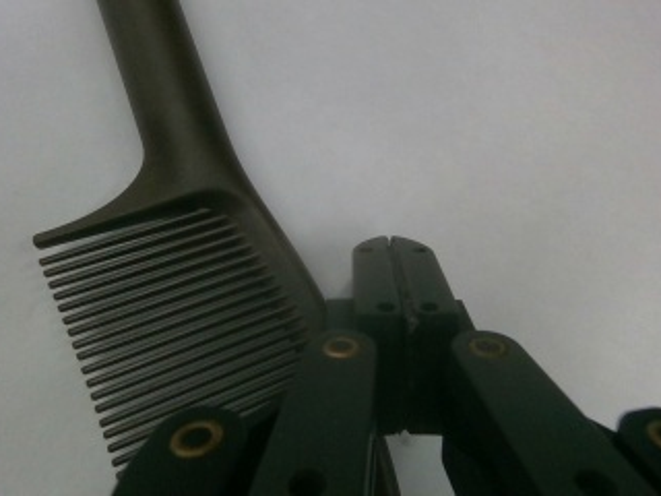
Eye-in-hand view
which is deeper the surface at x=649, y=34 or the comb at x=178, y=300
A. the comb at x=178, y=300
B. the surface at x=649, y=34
B
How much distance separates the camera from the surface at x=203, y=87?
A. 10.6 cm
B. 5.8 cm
A
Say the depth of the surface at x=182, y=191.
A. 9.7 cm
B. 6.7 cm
A
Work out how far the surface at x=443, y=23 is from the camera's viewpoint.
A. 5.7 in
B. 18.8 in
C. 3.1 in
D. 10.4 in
A
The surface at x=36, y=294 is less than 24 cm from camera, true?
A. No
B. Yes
B
